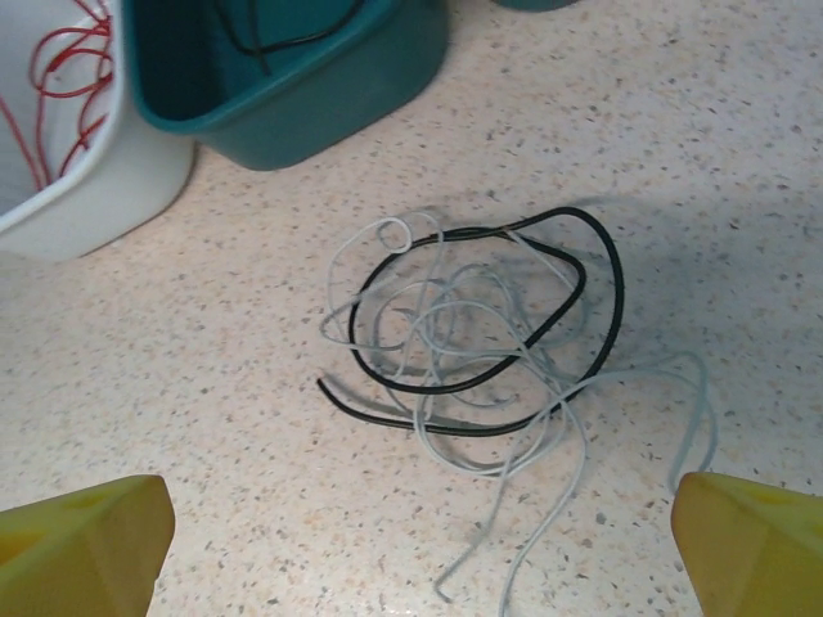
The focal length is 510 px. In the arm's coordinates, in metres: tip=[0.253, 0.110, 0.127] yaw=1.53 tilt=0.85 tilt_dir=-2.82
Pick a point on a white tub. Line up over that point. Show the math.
White tub: at (90, 193)
Spot straight below the gripper: (531, 488)
Offset right in the picture ≈ -0.214 m
Offset up in the picture ≈ 0.151 m
Picture right, in the arm's axes = (cos(yaw), sin(yaw)) = (cos(1.53), sin(1.53)) = (0.041, 0.999)
Picture up, in the arm's axes = (-sin(yaw), cos(yaw)) = (-0.999, 0.041)
Move = offset right × picture right + offset up × picture up = -0.214 × (0.041, 0.999) + 0.151 × (-0.999, 0.041) = (-0.160, -0.208) m
New position = tip + move = (0.253, 0.110) + (-0.160, -0.208) = (0.093, -0.098) m
Distance to move = √((-0.160)² + (-0.208)²) = 0.262 m
Lined up already (within 0.02 m)? 0.262 ≥ 0.02, so no
